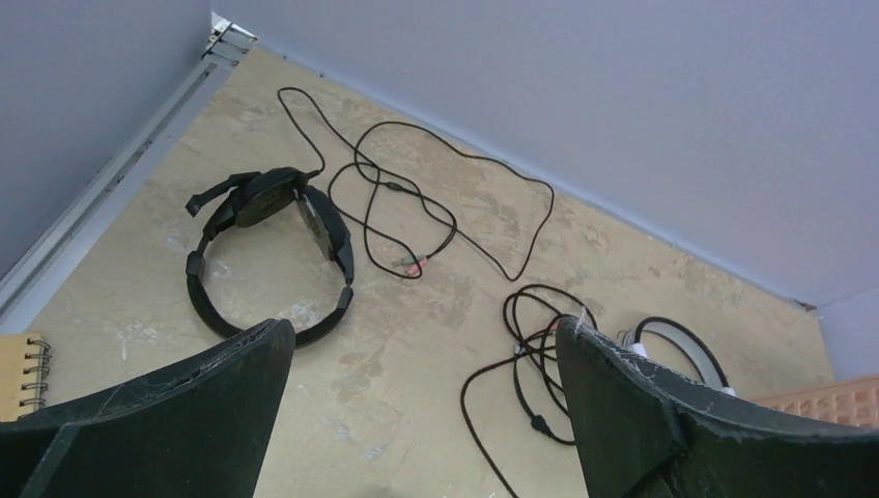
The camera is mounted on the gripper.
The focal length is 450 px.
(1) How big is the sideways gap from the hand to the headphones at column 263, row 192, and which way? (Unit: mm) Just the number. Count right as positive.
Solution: -176
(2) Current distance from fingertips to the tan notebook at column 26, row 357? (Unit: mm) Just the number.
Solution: 404
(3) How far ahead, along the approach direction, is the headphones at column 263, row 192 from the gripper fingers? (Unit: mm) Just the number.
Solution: 266
